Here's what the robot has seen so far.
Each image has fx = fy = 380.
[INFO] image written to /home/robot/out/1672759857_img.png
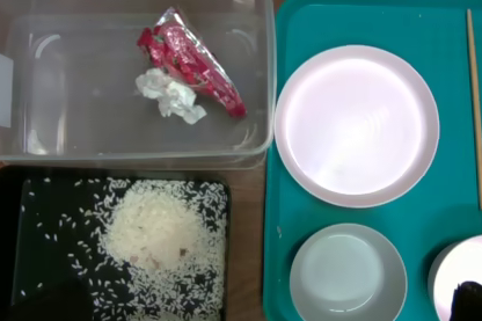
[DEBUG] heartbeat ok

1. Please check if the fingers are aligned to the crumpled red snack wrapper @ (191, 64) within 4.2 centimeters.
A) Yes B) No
B
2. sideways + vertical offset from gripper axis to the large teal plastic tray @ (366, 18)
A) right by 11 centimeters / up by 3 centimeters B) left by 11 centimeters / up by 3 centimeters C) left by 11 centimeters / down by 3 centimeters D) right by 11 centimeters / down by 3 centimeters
A
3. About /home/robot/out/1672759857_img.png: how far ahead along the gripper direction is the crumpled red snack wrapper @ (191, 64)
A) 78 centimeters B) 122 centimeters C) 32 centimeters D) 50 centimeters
C
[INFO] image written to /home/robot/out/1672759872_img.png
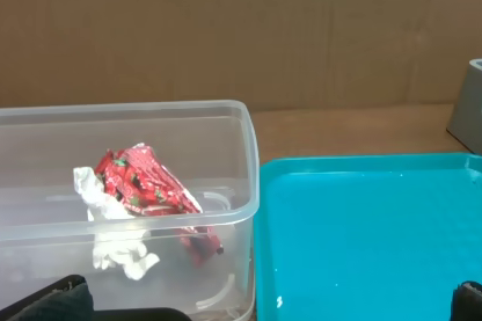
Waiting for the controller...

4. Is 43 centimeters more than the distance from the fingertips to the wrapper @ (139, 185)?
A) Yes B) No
A
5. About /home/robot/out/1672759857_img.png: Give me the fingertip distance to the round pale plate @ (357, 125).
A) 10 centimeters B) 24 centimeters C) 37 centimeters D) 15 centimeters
C
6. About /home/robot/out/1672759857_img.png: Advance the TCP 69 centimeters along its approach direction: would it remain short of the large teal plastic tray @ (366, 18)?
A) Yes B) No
B
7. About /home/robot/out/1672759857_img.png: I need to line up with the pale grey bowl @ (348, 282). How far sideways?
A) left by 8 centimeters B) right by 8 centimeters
B
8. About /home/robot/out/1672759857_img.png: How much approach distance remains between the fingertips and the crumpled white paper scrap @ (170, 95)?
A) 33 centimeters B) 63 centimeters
A
